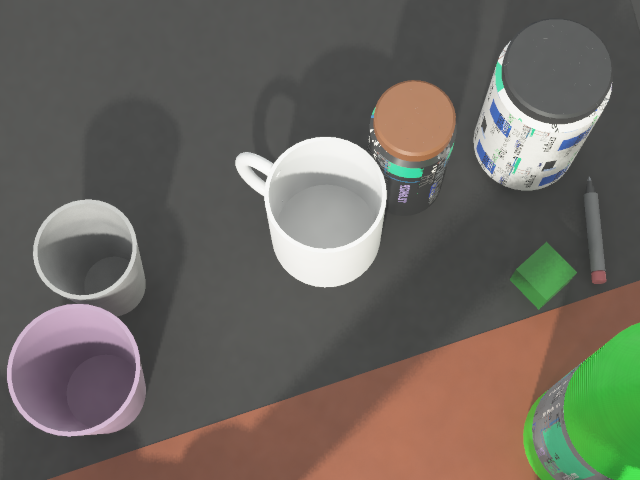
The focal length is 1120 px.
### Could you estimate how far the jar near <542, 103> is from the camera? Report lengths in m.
I'd say 0.77 m.

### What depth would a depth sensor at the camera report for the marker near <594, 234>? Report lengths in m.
That's 0.89 m.

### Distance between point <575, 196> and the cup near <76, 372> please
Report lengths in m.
Straight line: 0.42 m.

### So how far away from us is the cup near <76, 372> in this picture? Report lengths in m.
About 0.87 m.

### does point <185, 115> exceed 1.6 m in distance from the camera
No.

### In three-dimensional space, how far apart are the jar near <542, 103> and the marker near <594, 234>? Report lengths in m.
My estimate is 0.16 m.

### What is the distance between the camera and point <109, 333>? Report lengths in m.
Roughly 0.81 m from the viewpoint.

